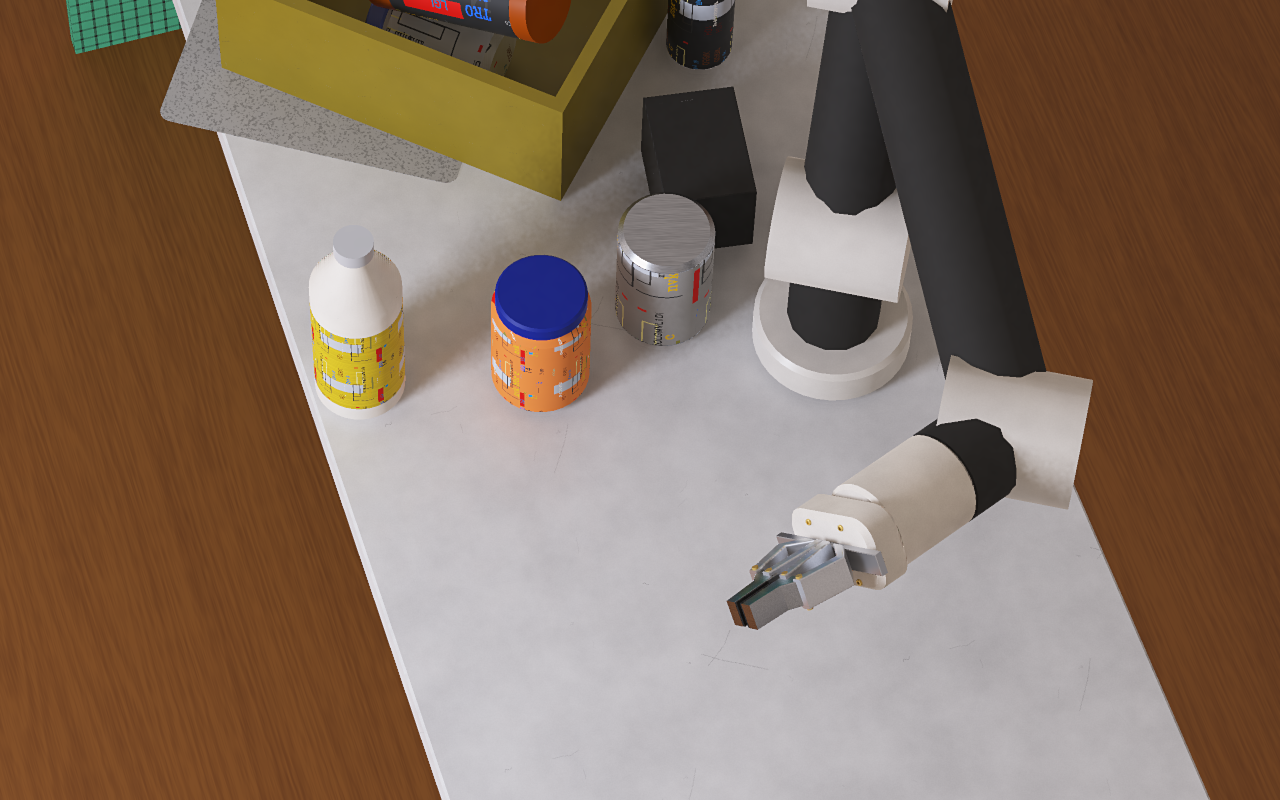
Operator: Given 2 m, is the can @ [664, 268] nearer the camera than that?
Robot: nope
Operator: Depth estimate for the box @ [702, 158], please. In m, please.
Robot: 3.58 m
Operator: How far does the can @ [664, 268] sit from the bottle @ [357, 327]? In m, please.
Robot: 0.24 m
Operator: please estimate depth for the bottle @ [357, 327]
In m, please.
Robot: 3.43 m
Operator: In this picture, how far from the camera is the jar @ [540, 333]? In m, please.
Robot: 3.45 m
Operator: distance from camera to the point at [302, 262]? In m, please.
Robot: 3.61 m
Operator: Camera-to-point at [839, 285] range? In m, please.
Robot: 3.44 m
